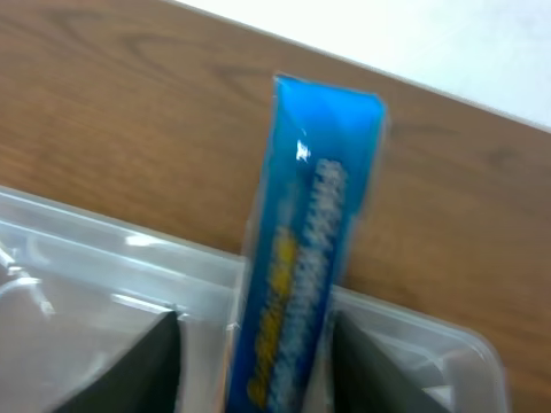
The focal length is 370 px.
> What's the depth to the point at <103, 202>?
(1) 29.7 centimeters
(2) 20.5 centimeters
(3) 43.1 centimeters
(1) 29.7 centimeters
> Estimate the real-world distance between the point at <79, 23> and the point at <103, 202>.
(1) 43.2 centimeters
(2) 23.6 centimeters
(2) 23.6 centimeters
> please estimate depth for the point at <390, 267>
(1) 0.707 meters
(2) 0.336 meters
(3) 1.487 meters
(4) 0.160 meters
(2) 0.336 meters
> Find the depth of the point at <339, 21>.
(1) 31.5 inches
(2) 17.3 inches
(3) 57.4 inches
(2) 17.3 inches
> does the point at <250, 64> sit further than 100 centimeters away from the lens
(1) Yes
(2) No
(2) No
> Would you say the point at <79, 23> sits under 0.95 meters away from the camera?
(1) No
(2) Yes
(2) Yes
